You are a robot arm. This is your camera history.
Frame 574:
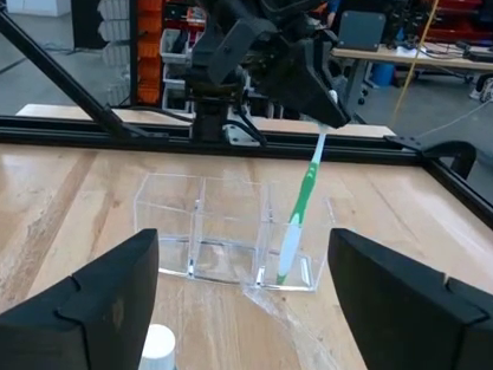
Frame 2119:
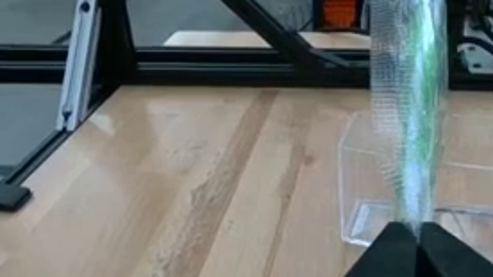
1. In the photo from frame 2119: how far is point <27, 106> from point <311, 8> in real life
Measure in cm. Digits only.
126.7
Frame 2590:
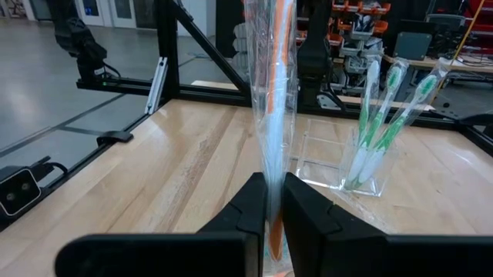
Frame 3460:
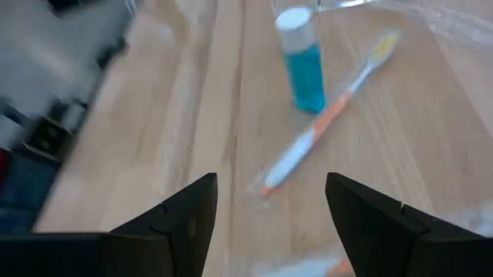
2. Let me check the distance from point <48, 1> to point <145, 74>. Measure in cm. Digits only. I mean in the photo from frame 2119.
297.4
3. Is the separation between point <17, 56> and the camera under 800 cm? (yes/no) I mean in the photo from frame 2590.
yes
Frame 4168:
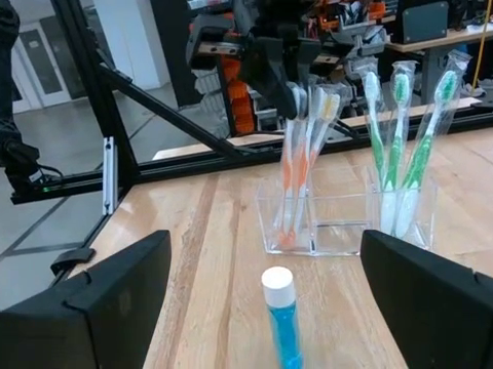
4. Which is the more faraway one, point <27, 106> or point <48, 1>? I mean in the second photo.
point <48, 1>
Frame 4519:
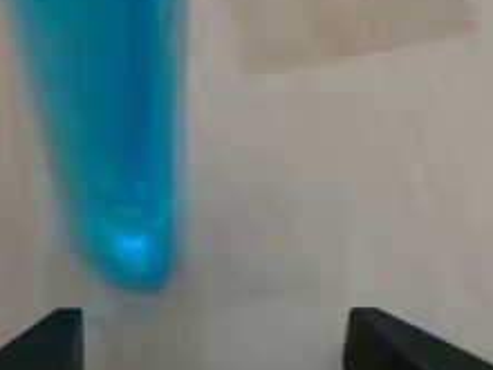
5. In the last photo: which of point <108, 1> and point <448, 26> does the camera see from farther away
point <448, 26>
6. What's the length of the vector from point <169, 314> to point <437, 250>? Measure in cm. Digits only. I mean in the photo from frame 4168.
28.4
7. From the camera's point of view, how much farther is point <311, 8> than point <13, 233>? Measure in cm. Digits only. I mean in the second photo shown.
217.7
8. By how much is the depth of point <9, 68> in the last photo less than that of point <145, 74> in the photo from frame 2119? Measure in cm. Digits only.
52.7
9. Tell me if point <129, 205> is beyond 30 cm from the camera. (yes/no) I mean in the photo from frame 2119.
yes
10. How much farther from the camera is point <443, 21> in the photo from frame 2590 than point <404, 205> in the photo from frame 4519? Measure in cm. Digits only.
181.6
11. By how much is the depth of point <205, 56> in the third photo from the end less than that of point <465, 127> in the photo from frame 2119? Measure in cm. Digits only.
20.0
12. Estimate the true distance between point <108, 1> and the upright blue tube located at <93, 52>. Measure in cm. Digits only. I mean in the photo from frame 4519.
0.7
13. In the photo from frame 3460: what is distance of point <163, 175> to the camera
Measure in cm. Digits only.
24.2
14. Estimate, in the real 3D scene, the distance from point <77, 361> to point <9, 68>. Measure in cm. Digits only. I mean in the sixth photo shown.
7.4
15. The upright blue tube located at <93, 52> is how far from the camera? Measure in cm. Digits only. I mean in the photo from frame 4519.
7.9
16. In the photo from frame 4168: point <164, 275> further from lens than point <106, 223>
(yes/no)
no
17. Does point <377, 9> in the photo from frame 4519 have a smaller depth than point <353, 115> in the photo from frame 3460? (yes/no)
yes
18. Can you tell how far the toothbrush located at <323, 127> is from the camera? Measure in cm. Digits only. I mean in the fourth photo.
20.6
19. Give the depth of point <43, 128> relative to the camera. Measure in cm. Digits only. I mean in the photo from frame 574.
57.5
